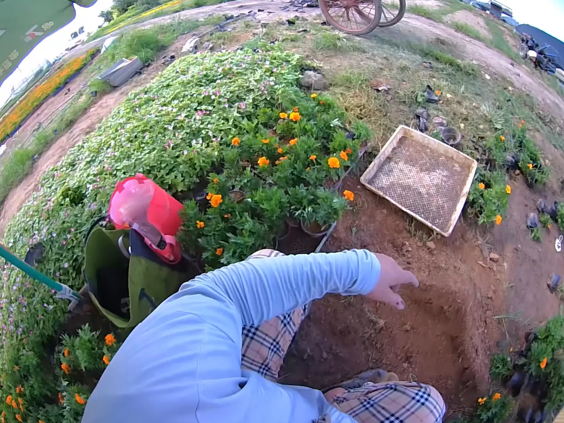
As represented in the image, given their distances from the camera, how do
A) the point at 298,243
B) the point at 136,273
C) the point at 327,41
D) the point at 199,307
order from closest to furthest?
the point at 199,307 < the point at 136,273 < the point at 298,243 < the point at 327,41

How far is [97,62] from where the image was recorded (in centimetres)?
391.6

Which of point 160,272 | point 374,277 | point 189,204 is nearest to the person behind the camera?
point 374,277

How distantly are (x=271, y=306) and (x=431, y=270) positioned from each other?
622mm

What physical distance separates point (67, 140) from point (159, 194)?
2.295m

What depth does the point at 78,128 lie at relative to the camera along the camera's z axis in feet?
5.925

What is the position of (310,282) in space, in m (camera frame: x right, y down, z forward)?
(0.039, 0.093, 0.317)

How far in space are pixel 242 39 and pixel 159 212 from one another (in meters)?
2.154

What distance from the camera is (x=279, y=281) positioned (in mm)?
317

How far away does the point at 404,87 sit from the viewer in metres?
1.311

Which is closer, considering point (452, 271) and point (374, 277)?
point (374, 277)

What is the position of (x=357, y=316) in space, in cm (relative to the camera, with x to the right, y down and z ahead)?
(24.7, 33.3, 72.3)

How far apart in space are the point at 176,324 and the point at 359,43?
2.300 meters

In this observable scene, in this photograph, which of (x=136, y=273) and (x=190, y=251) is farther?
(x=190, y=251)

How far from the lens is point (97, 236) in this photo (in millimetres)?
709

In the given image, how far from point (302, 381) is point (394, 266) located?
54.2cm

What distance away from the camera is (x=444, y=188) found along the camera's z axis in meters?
0.894

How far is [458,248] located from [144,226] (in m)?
1.232

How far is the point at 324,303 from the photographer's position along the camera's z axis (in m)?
0.788

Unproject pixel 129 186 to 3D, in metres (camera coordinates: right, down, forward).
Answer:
(-0.572, -0.098, 0.804)

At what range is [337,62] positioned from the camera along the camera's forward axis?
149.7cm

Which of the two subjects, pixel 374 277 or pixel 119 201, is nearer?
pixel 374 277

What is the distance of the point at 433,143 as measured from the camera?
3.249 ft
